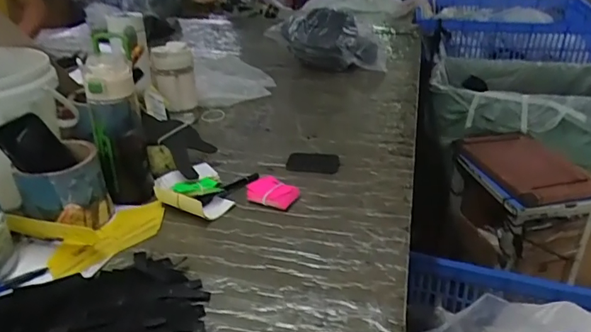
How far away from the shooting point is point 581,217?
1.179m

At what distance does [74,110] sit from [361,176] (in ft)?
1.557

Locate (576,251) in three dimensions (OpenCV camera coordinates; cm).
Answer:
(69.7, 21.4, 121.6)

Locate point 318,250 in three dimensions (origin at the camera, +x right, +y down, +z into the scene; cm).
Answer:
(3.0, 10.9, 62.7)

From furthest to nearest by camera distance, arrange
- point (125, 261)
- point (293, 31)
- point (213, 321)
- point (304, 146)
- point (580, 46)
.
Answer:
point (580, 46), point (293, 31), point (304, 146), point (125, 261), point (213, 321)

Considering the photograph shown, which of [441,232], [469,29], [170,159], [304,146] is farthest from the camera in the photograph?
[469,29]

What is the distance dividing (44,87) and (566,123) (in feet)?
4.474

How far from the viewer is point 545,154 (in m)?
1.440

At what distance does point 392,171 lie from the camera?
0.805m

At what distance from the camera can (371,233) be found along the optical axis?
2.141ft

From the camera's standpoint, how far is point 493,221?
138.0cm

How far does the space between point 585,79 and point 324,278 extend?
5.129 feet

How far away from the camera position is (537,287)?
82.4 cm

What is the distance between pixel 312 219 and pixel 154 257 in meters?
0.220

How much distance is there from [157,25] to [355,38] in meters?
0.763

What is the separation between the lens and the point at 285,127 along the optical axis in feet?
3.263

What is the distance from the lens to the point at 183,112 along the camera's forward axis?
3.193ft

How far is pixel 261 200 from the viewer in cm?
72.9

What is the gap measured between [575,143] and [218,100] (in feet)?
3.466

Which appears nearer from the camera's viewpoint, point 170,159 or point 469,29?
point 170,159

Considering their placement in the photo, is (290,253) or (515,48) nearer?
(290,253)

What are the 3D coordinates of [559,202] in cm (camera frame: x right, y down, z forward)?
(61.0, 8.5, 113.2)

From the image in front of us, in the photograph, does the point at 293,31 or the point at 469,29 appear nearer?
the point at 293,31
